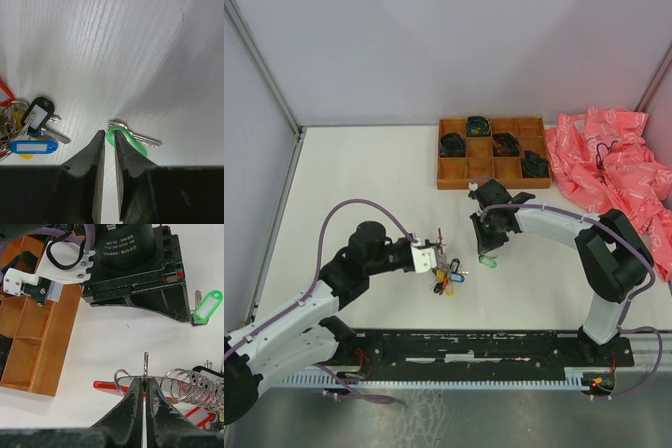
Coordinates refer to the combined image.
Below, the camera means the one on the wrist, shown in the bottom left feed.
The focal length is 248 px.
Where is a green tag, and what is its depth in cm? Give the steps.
Pixel: (207, 307)
Opposite edges: (194, 325), (219, 290)
Span in the image = sqrt((219 - 194)**2 + (325 - 290)**2) = 43 px
Physical span ~ 5.4 cm
Depth = focal length * physical span / span in the image = 248 * 5.4 / 43 = 31.1 cm
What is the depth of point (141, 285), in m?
0.23
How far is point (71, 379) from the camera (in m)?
0.40
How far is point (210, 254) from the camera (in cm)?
33.9
